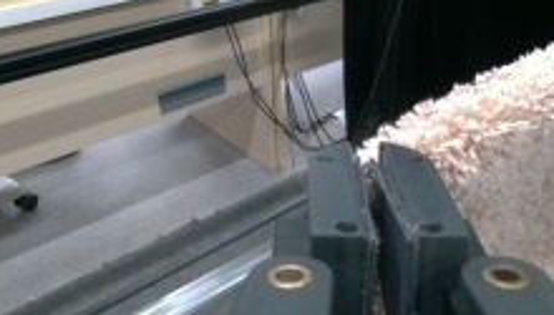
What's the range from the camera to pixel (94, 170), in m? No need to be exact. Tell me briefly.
Pixel (94, 170) has a depth from the camera of 1.9 meters.

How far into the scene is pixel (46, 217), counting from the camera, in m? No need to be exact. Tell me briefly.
From the lens, pixel (46, 217) is about 1.7 meters away.

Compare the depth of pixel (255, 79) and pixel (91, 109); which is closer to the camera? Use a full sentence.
Looking at pixel (255, 79) and pixel (91, 109), what sits nearer the lens is pixel (91, 109).

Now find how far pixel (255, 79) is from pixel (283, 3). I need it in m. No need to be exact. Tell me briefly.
Pixel (283, 3) and pixel (255, 79) sit about 0.5 meters from each other.

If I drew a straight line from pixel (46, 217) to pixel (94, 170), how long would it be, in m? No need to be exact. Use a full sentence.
The segment joining pixel (46, 217) and pixel (94, 170) has a length of 0.3 meters.

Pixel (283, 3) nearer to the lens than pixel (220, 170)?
yep

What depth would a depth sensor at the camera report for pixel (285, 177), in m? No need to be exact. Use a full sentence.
The distance from the camera to pixel (285, 177) comes out to 1.8 meters.

